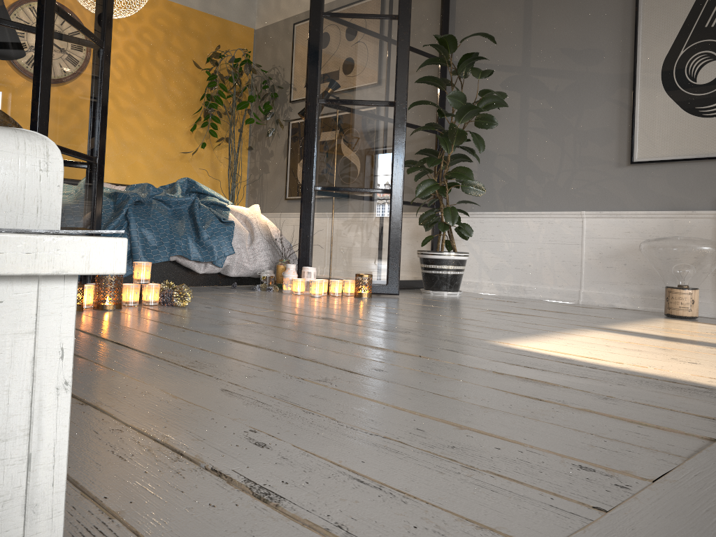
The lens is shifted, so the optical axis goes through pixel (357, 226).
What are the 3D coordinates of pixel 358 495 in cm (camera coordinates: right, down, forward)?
(0, 35, 80)

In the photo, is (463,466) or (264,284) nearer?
(463,466)

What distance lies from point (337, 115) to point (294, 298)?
48.1 inches

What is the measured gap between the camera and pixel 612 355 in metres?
1.99

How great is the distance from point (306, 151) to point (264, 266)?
2.66 ft

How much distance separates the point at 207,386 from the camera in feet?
4.43

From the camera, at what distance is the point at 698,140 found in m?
3.54

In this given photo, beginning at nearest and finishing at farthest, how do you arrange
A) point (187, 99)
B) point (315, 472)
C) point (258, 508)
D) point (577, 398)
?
point (258, 508) < point (315, 472) < point (577, 398) < point (187, 99)

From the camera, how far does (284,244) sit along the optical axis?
172 inches

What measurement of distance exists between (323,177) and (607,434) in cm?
294

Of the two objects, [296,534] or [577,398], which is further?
[577,398]

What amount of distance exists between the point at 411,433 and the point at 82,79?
2.35 m

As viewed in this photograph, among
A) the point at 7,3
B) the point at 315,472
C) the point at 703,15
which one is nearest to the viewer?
the point at 315,472

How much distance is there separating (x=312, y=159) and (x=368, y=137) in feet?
1.24

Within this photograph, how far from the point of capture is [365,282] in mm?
3880

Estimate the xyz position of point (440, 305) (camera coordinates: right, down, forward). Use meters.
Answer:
(0.46, 0.44, 3.46)

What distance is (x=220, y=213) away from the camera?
415cm

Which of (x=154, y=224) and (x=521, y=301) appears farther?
(x=521, y=301)

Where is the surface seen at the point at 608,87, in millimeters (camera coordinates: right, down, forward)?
(1603, -890, 3955)

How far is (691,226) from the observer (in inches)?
140

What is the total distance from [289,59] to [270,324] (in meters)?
4.50

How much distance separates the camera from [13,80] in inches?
107

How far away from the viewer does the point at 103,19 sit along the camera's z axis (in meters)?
2.94
